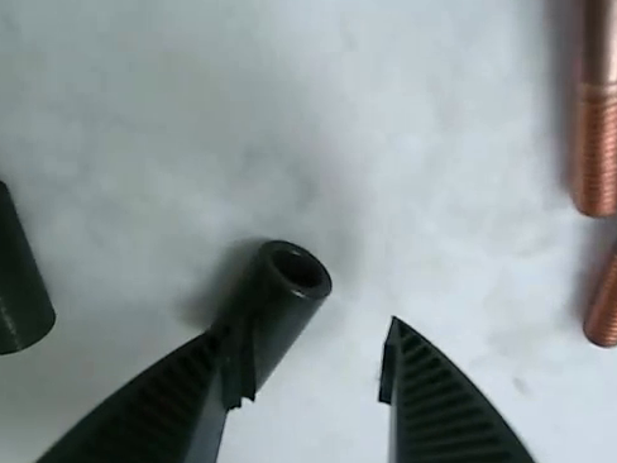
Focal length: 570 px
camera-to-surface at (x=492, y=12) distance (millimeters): 93
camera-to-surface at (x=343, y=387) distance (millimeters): 139
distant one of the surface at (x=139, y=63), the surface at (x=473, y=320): surface at (x=473, y=320)
